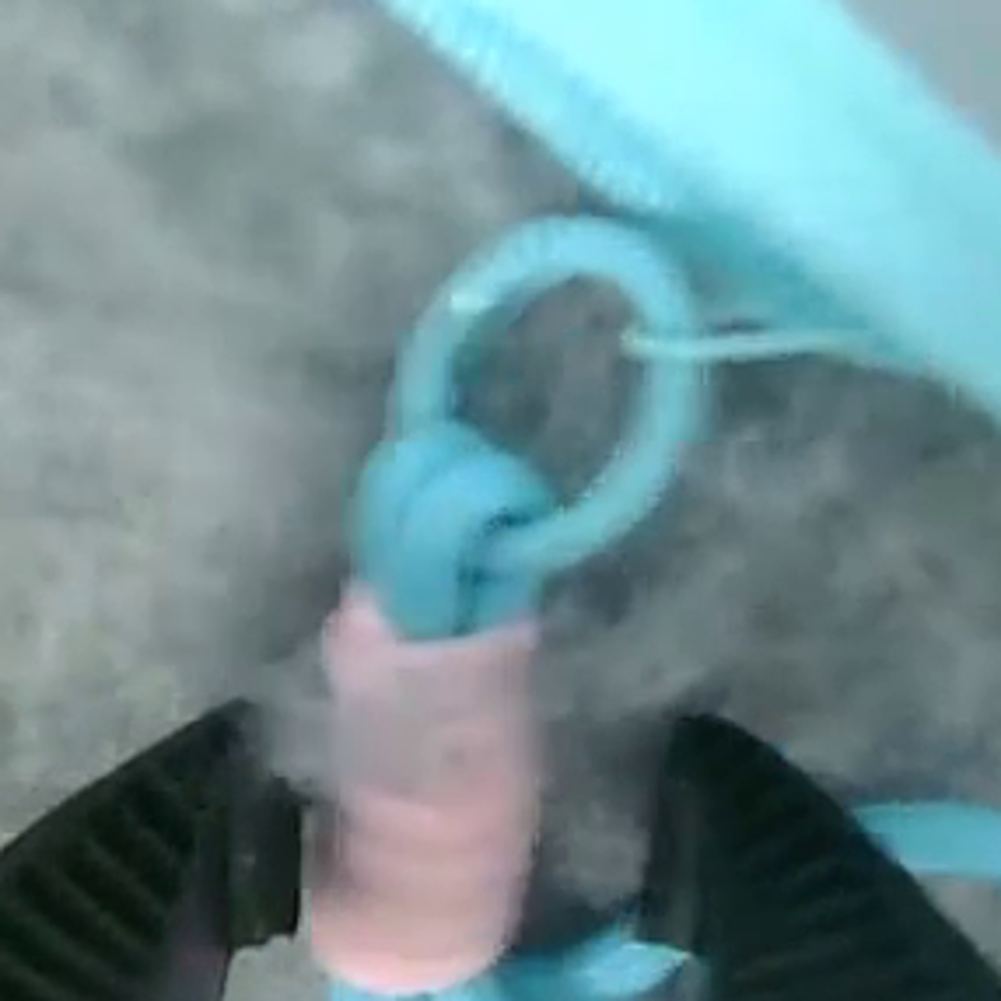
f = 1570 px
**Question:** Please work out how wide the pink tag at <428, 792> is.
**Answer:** Roughly 0.016 metres

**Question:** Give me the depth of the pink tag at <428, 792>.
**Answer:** Roughly 0.112 metres

